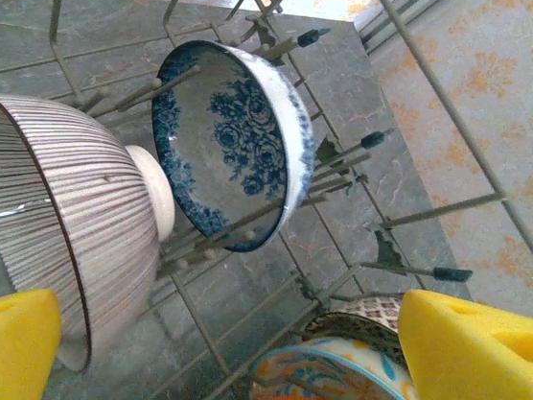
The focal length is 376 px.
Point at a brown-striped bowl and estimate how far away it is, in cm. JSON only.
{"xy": [65, 218], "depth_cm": 10.7}
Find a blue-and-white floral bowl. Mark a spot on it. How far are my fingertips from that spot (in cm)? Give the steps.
Where the fingertips would meet: at (231, 307), depth ≈ 9.3 cm
Blue-and-white floral bowl: at (231, 141), depth ≈ 24.2 cm
Forward = object depth - fingertip depth = 24.2 - 9.3 = 14.9 cm
Right of the fingertips ≈ 0.1 cm
Down from the fingertips ≈ -5.1 cm
Total distance = √(forward² + right² + down²) = √(14.9² + 0.1² + (-5.1)²) = 15.7 cm
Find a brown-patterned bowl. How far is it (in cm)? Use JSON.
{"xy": [375, 312], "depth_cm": 20.8}
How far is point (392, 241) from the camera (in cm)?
27.3
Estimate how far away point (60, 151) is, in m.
0.117
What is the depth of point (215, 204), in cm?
24.6
